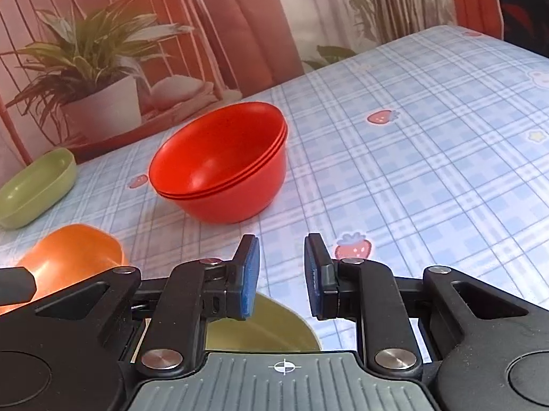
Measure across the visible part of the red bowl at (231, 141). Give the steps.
Real span ≈ 11.8 cm
Edge pixels: (150, 180), (284, 119)
Apparent span = √((284 - 150)² + (180 - 119)²) = 147 px
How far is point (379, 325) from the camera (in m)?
0.07
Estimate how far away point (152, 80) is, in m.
0.61
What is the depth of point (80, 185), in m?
0.48
